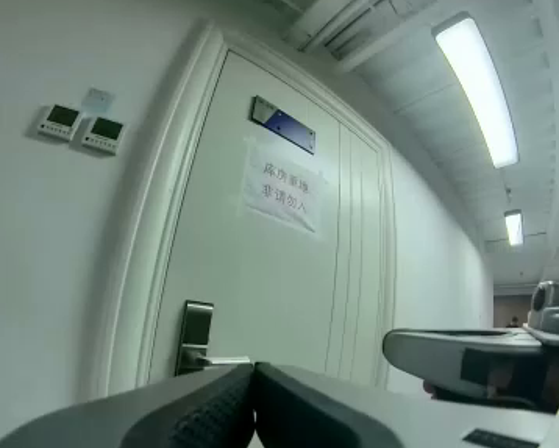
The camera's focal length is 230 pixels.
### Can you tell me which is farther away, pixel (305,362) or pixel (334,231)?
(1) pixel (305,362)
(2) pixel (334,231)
2

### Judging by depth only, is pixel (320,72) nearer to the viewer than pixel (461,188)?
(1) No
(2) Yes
2

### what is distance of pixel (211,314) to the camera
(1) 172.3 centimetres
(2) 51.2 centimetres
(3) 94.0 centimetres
2

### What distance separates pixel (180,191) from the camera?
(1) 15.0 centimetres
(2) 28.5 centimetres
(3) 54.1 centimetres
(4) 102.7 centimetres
3

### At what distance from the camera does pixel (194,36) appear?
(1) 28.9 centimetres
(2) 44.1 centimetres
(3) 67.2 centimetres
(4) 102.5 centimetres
3

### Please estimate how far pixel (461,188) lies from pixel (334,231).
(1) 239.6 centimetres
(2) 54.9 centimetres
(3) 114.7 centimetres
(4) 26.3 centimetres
1

